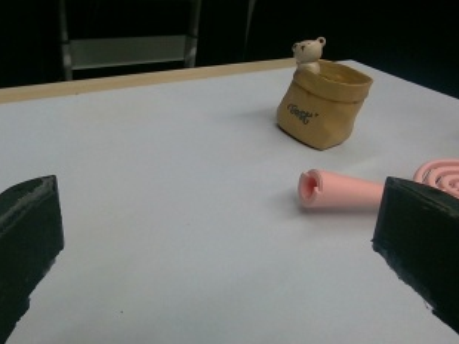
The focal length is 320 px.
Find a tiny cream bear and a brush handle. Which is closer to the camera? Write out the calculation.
Tiny cream bear: at (305, 49), depth ≈ 33.0 cm
Brush handle: at (329, 190), depth ≈ 24.5 cm
Depths: 24.5 < 33.0
Closer to the camera: brush handle
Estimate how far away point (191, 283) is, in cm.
20.0
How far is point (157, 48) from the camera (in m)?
1.918
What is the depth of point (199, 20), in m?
1.971
